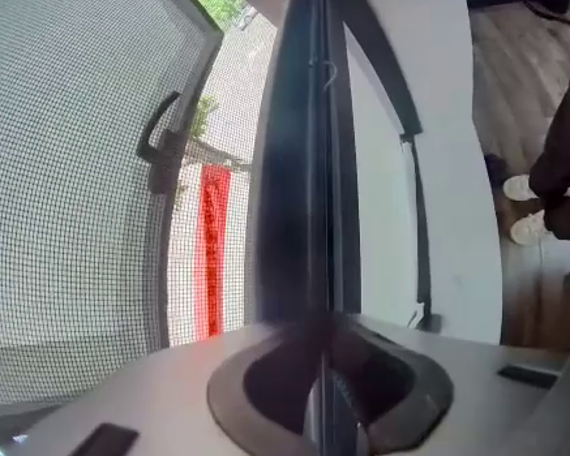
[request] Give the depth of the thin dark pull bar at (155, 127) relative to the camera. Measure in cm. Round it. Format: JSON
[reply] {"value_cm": 32}
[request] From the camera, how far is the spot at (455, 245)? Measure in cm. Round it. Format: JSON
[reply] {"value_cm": 64}
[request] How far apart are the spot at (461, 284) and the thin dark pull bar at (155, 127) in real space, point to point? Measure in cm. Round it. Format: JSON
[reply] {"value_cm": 109}
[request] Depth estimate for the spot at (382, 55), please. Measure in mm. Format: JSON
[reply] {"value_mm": 427}
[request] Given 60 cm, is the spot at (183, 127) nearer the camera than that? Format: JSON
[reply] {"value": true}
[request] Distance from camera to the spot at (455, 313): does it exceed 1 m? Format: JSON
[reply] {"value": false}
